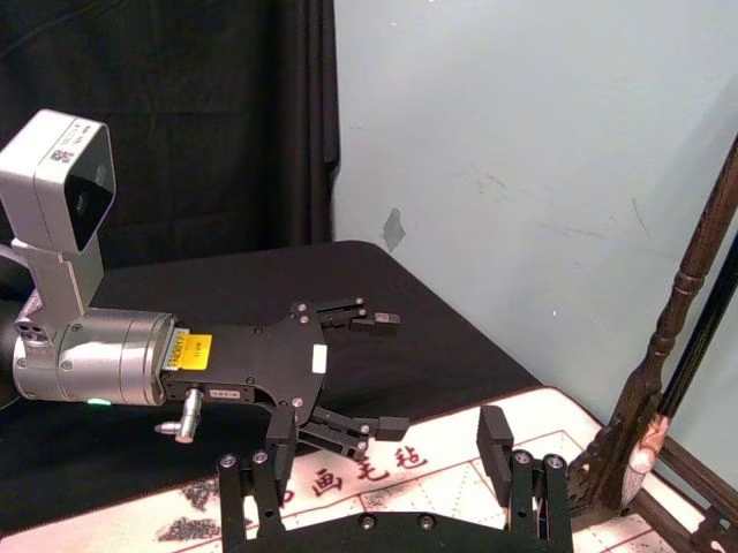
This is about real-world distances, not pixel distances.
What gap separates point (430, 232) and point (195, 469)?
1.370 feet

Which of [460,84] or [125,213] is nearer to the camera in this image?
[460,84]

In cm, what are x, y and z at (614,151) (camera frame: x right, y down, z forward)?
(20.6, -10.4, 37.4)

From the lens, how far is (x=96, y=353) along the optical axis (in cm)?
25.3

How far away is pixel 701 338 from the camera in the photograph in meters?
0.221

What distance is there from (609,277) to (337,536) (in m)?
0.372

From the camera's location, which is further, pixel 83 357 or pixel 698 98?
pixel 698 98

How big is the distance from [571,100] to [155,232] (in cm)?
68.3

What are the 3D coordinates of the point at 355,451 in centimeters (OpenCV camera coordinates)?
(-0.6, 10.0, 25.9)

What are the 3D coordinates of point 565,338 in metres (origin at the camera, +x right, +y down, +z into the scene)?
(0.198, 0.061, 0.449)

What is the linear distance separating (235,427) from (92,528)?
0.397ft

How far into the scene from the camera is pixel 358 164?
0.807 m

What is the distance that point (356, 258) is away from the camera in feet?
2.389

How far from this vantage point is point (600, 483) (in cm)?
30.4

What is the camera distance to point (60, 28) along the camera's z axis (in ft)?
2.029

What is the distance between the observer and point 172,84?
2.365ft

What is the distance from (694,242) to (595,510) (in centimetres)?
20.1

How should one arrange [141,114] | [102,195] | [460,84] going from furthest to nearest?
[141,114], [460,84], [102,195]

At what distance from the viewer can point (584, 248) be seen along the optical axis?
414 millimetres

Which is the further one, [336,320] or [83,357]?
[336,320]

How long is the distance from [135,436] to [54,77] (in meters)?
0.544

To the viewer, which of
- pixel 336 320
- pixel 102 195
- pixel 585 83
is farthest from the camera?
pixel 585 83

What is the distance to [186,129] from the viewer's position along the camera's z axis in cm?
75.9
